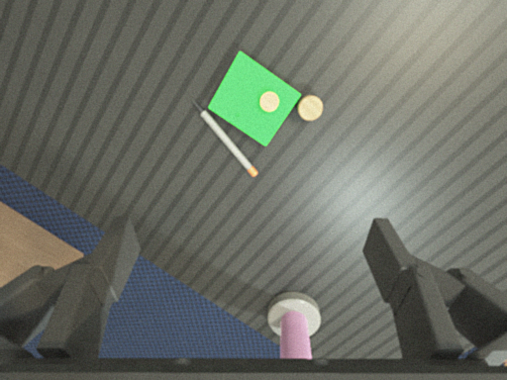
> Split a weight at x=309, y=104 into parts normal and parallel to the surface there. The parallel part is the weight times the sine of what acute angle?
1°
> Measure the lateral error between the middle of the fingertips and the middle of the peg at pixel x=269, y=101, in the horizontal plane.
4.5 cm
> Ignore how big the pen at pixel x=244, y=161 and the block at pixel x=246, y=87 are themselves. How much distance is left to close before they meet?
1.0 cm
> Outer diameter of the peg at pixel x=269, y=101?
2.2 cm
